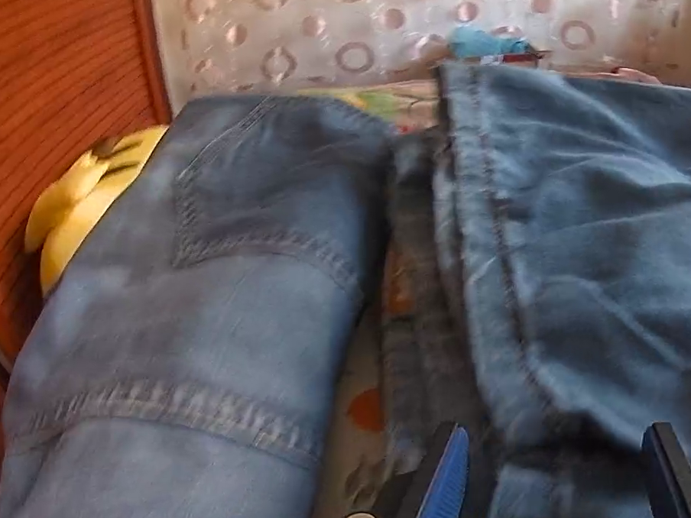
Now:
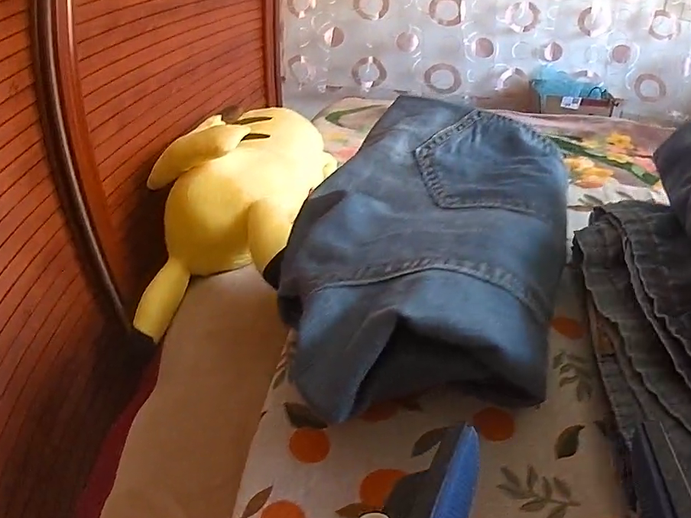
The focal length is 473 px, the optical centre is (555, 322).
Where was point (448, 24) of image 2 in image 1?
[353, 0]
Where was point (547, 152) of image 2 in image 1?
[364, 132]
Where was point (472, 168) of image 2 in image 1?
[244, 185]
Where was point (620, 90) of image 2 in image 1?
[544, 41]
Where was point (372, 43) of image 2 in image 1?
[278, 34]
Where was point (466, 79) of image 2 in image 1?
[380, 53]
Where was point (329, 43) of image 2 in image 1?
[233, 42]
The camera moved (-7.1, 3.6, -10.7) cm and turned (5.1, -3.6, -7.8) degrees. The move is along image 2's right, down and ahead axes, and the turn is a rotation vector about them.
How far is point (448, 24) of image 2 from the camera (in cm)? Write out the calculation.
In image 1: (353, 0)
Lens distortion: too large to triangulate
Depth by eye: about 160.3 cm
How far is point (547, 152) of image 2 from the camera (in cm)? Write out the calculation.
In image 1: (364, 132)
Lens distortion: too large to triangulate
Depth by eye: about 34.5 cm
